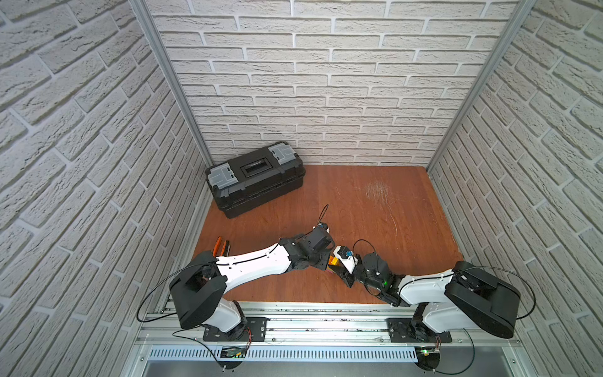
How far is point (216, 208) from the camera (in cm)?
94.8
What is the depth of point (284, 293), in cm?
83.3
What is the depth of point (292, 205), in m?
1.08
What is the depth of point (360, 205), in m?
1.08
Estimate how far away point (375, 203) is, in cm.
108.9
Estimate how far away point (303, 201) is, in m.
1.10
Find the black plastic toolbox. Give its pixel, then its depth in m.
(241, 189), 0.926 m
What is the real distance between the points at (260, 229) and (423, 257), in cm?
69.3
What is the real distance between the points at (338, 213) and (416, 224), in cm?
34.8
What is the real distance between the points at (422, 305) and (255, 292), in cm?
56.1
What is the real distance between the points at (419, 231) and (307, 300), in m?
0.56
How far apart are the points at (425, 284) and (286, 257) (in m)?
0.35
